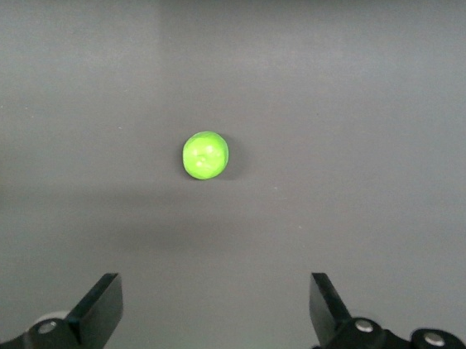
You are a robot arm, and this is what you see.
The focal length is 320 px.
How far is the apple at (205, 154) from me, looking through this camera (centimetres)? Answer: 49.0 cm
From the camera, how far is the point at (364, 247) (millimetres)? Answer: 597 mm
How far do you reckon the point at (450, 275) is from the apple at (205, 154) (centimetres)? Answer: 52.2 cm
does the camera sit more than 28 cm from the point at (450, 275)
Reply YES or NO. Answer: YES
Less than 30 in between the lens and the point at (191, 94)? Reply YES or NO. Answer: YES
